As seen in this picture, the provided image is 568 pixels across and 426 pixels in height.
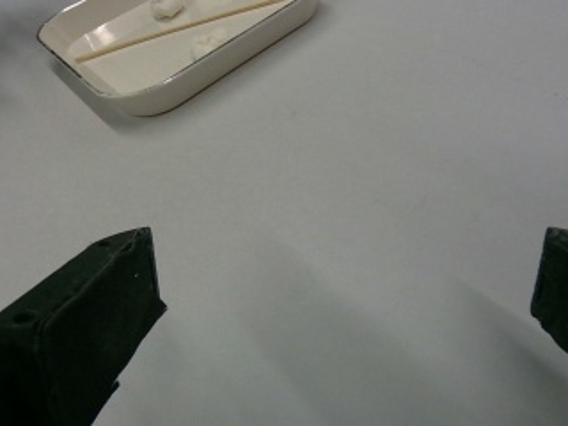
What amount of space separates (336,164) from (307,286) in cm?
5.4

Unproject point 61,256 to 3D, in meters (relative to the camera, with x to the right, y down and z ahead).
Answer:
(-0.088, 0.017, 0.157)

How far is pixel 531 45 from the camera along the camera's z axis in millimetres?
174

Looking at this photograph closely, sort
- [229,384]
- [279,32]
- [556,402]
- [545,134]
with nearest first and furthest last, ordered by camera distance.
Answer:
[556,402] → [229,384] → [545,134] → [279,32]

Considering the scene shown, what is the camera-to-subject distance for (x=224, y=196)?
158mm

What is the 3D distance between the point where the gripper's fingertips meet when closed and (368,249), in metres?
0.02

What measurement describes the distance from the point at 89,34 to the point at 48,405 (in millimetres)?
287

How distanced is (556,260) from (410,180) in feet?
0.23

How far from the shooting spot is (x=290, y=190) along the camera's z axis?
152 mm

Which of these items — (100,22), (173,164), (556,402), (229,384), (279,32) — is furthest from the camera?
(100,22)

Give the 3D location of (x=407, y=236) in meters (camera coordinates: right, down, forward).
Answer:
(0.042, 0.008, 0.128)

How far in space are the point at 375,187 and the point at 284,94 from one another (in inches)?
2.99

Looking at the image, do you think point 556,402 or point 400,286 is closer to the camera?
point 556,402

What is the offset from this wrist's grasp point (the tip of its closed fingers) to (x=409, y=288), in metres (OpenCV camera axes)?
(0.023, 0.015, 0.005)

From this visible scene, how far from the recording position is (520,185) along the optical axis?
0.13m

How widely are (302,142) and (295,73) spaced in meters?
0.05

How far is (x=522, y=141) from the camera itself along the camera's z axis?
0.14 m

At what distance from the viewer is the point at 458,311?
109mm

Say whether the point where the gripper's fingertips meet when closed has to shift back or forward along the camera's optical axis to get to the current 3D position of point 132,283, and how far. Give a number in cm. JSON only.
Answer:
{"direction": "back", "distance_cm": 2.9}

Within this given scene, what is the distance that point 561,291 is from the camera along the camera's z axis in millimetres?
74

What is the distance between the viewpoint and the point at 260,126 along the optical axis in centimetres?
18.0

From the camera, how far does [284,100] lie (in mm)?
188

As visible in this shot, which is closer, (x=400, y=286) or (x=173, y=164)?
(x=400, y=286)

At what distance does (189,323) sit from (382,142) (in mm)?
101

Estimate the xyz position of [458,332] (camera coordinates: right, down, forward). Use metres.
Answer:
(0.049, 0.034, 0.106)

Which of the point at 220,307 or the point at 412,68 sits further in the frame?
the point at 412,68

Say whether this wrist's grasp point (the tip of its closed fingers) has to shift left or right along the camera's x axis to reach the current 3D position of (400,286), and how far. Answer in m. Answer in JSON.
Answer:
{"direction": "right", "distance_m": 0.020}
